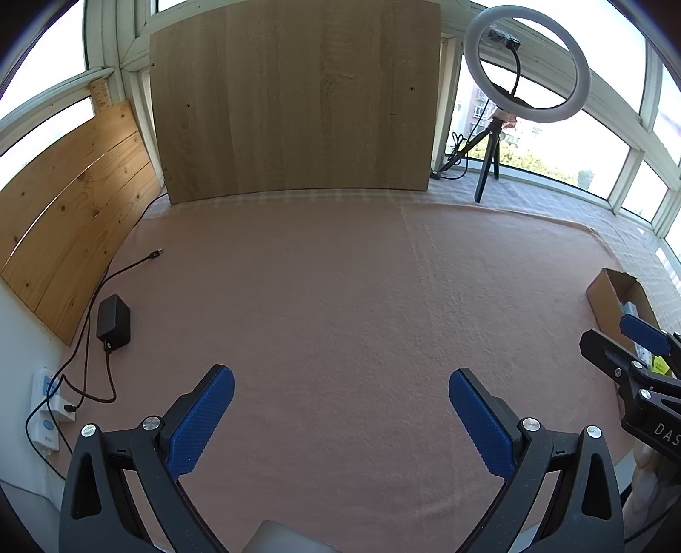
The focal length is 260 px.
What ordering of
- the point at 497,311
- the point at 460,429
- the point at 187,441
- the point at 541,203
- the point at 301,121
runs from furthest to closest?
the point at 541,203 > the point at 301,121 > the point at 497,311 > the point at 460,429 > the point at 187,441

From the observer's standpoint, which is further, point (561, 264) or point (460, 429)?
point (561, 264)

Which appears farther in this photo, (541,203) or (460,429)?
(541,203)

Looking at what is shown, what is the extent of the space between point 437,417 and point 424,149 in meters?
0.484

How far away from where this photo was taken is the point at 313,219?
0.449 m

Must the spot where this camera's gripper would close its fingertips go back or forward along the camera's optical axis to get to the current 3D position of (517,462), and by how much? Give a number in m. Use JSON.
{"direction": "back", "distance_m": 0.080}

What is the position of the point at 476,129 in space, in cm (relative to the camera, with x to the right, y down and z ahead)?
(32.7, -38.7, 48.7)

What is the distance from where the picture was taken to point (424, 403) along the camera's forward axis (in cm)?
25.6

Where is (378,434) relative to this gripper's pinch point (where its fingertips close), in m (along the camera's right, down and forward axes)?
(0.038, 0.114, 0.106)

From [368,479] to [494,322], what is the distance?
25.8 centimetres

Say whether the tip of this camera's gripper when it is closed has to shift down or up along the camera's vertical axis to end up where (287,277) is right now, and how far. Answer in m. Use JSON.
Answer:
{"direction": "up", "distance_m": 0.050}

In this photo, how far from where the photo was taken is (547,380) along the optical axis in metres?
0.258

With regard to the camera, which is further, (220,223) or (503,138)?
(503,138)

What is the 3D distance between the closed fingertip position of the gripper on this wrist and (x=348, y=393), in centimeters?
15.5

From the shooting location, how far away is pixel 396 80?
372mm

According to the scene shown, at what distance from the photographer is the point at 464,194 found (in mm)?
534

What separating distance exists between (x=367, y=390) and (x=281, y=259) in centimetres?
22.8

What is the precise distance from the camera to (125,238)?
1.437 ft

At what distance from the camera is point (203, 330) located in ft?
1.011

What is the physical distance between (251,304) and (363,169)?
35.1 centimetres

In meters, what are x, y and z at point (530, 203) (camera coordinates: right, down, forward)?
(0.513, -0.232, 0.547)

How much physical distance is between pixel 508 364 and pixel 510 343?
3.3cm

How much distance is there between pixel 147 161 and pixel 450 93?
0.762m

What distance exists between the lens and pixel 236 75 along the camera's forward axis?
13.42 inches

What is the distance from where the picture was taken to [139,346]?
0.286m

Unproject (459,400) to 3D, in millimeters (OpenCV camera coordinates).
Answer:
(49, 47, 95)

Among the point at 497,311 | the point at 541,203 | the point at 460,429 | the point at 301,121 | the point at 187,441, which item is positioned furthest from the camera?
the point at 541,203
